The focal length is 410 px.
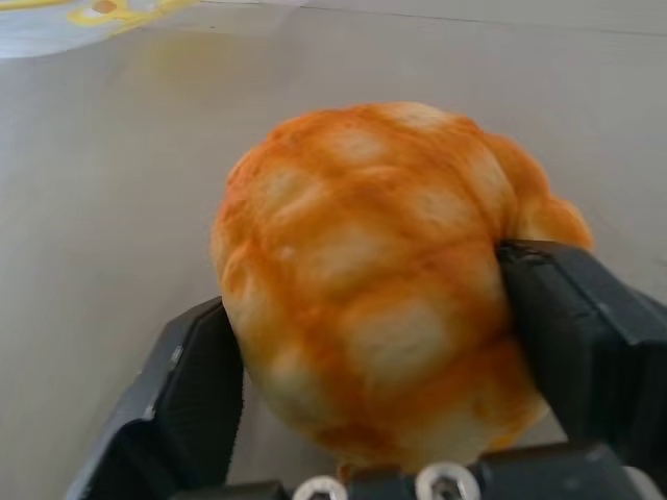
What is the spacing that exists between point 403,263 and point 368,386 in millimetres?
22

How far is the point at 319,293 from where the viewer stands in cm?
7.1

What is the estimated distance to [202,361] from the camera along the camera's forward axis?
7.8 cm

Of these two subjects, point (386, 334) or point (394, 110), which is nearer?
point (386, 334)

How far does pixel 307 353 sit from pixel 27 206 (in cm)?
14.1

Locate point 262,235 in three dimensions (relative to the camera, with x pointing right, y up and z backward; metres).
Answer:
(-0.013, 0.002, -0.080)

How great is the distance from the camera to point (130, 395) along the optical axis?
0.219 ft

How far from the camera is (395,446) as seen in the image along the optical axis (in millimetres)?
76

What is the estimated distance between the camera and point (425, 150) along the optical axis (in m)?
0.084

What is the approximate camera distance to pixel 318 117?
9.5 centimetres

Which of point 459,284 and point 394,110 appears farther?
point 394,110

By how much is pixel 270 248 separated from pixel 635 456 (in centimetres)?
7.0

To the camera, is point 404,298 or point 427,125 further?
point 427,125

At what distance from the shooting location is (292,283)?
7.3cm

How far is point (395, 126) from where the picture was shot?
89mm

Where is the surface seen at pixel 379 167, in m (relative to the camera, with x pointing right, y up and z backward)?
(0.009, 0.016, -0.079)

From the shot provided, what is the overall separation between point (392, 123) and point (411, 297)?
0.134ft

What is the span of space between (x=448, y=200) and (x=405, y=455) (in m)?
0.049

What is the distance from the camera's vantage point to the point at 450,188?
80 mm

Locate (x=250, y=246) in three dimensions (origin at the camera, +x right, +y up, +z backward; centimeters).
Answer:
(-1.6, 0.0, -8.1)
